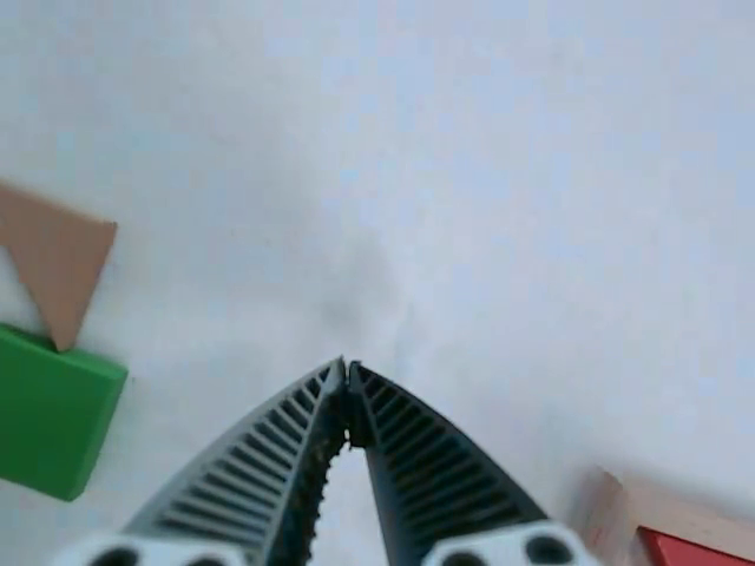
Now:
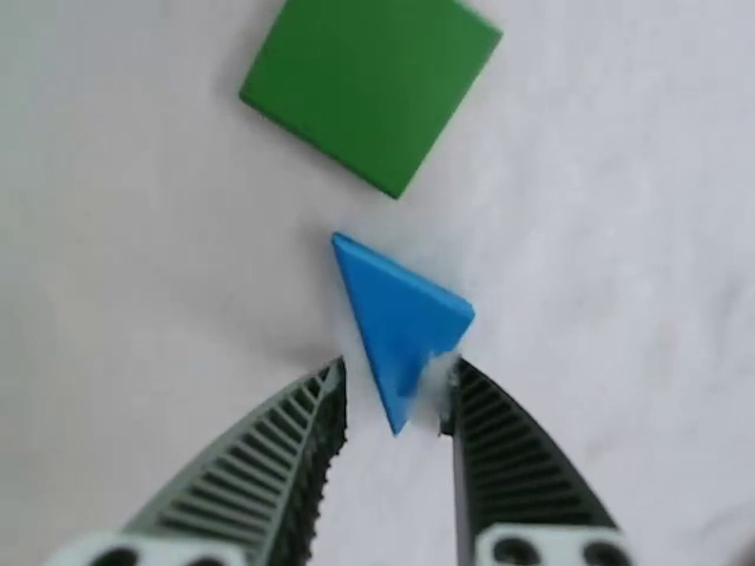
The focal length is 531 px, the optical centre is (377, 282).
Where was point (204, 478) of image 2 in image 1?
on the gripper
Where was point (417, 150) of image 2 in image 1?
[72, 467]
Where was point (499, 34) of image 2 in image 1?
[112, 380]
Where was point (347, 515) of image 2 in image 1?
out of view
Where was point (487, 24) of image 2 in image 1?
[101, 375]
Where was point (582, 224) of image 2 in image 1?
hidden
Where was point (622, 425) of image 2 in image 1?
out of view
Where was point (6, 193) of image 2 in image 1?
out of view
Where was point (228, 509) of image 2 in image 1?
on the gripper
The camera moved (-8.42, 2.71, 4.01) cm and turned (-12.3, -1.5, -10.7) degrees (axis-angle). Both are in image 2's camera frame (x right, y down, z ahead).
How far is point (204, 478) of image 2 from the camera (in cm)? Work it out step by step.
Match in image 1: it moves with the camera, so can't triangulate
Depth ≈ 8.7 cm
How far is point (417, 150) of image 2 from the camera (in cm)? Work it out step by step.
Match in image 1: (72, 467)
Lens distortion: small
Without the rotation = (72, 467) rotated by (12.3, 1.5, 10.7) degrees = (84, 291)
Parallax in x = 84 - 417 = -333 px
Pixels from centre = 84 - 377 = -293 px
Depth = (focal length * move right - pixels from centre * move ahead) / parallax = (531 * (-8.42) - (-293) * 4.01) / (-333) = (-4471.02 - (-1174.93)) / (-333) = -3296.09 / (-333) = 9.9 cm
